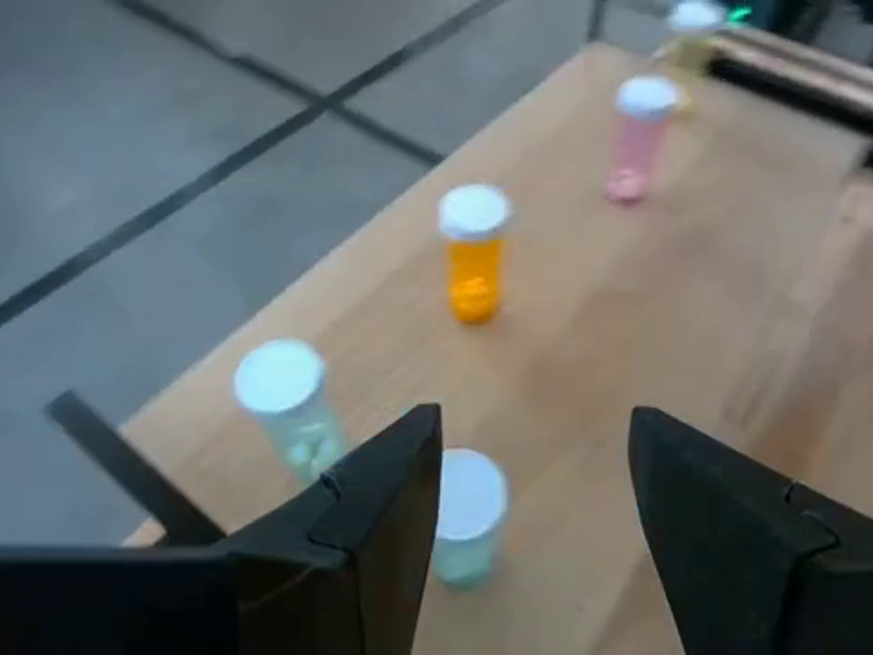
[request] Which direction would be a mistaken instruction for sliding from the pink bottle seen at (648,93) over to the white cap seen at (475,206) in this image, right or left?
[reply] right
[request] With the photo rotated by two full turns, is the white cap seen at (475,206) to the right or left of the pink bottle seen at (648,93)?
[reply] left
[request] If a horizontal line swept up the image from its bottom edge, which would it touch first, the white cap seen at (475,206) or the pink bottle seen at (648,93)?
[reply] the white cap
